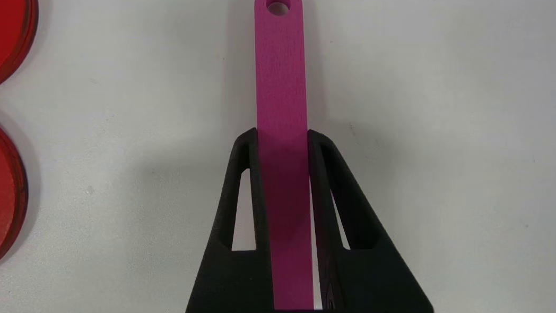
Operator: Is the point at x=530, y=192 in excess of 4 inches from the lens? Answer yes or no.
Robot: yes
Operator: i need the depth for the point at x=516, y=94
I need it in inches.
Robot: 5.6
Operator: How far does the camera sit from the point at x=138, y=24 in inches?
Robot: 5.1
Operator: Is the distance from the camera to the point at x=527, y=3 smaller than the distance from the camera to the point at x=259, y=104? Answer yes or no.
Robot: no
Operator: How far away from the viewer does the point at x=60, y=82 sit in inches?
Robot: 5.0
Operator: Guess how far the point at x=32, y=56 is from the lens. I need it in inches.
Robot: 4.9
